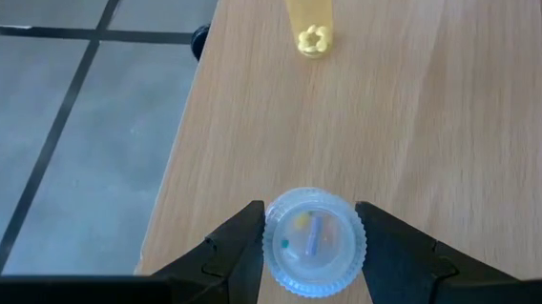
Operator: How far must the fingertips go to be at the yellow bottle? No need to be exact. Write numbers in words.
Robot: ten centimetres
